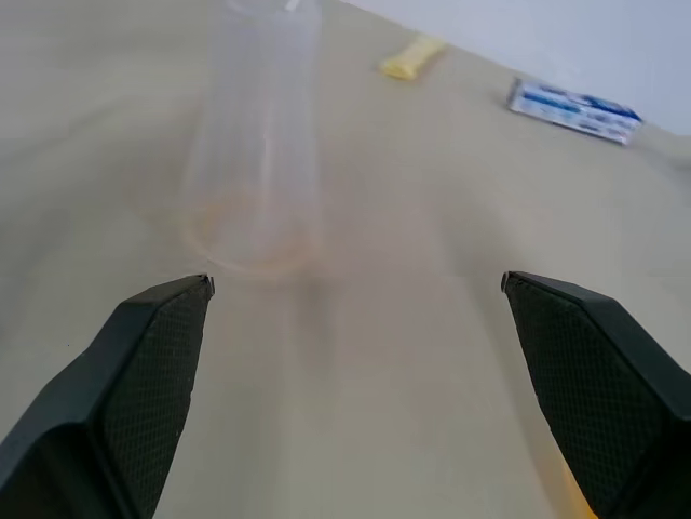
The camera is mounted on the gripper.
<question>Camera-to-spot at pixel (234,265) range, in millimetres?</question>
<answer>245</answer>
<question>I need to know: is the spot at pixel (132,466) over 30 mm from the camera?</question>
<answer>Yes.</answer>
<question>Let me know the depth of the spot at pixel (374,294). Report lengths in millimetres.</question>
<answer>249</answer>
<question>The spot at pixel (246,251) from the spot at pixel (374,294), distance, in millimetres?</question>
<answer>80</answer>
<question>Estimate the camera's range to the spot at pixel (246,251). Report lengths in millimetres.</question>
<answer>255</answer>
